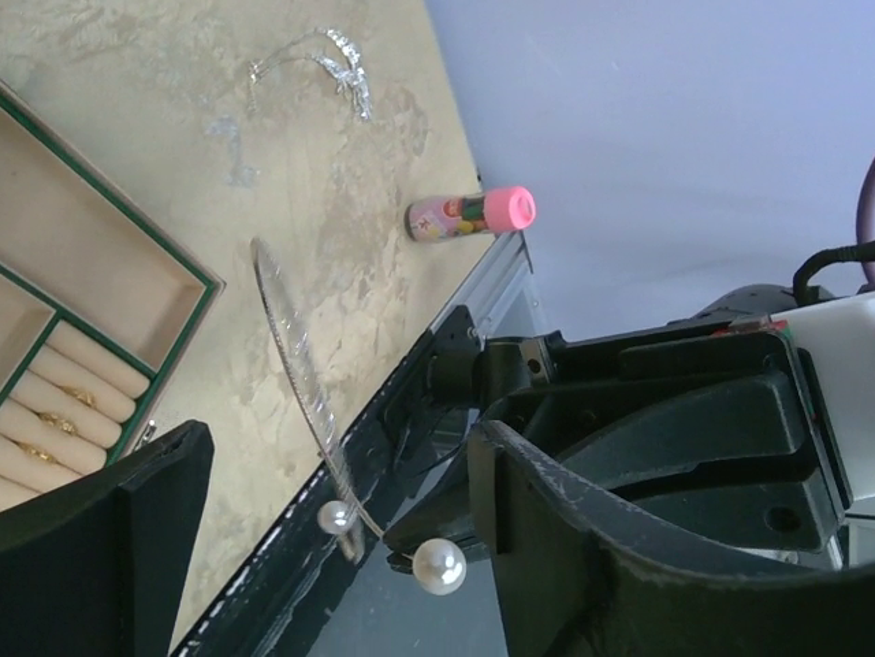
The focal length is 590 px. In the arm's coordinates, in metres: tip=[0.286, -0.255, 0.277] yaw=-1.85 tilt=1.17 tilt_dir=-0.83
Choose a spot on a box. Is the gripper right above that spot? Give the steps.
Box: at (0, 301)
Going straight down, the gripper lands at: (17, 406)
Error right in the image ≈ -0.008 m
Error up in the image ≈ 0.051 m
Image right, in the arm's axes = (cos(yaw), sin(yaw)) = (cos(-1.85), sin(-1.85)) = (-0.276, -0.961)
Image up, in the arm's axes = (-sin(yaw), cos(yaw)) = (0.961, -0.276)
Move = error right × image right + error up × image up = -0.008 × (-0.276, -0.961) + 0.051 × (0.961, -0.276) = (0.051, -0.006) m
Target = tip + move = (0.286, -0.255) + (0.051, -0.006) = (0.337, -0.261) m
Distance to move = √(0.051² + (-0.006)²) = 0.051 m
Lined up (within 0.02 m)? 0.051 ≥ 0.02, so no
